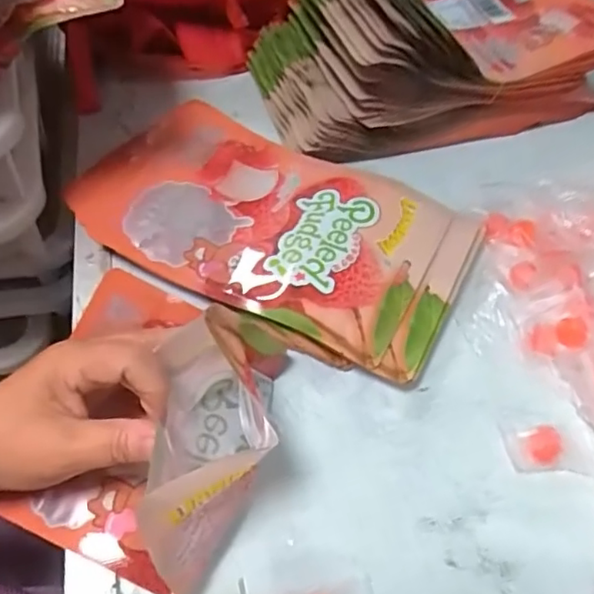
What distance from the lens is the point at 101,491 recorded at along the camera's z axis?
32.0cm

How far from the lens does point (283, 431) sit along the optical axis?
35.1cm

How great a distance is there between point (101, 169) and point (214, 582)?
1.018 ft

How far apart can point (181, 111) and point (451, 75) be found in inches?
8.64

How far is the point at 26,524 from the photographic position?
31.9 cm

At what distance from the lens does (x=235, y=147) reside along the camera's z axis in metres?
0.464

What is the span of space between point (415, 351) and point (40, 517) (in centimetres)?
23.6

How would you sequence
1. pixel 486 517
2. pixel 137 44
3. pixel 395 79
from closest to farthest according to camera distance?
pixel 486 517 → pixel 395 79 → pixel 137 44

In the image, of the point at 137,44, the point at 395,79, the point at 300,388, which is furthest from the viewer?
the point at 137,44

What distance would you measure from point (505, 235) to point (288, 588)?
0.284 metres

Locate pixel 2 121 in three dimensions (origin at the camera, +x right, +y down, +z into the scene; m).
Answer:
(-0.183, -0.109, 0.371)

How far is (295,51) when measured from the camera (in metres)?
0.494

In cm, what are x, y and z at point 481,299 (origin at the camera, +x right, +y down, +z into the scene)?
(12.9, 0.2, 41.4)

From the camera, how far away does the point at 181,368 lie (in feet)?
1.056

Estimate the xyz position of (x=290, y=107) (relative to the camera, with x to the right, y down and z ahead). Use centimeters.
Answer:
(-0.5, -15.6, 48.8)

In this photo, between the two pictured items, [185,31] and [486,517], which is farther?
[185,31]

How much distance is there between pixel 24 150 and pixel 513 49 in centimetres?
40.1

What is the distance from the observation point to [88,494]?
0.319m

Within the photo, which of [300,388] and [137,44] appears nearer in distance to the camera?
[300,388]

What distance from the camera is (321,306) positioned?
375 millimetres

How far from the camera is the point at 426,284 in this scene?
402mm

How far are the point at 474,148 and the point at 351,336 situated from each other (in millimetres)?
245

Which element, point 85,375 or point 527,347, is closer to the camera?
point 85,375
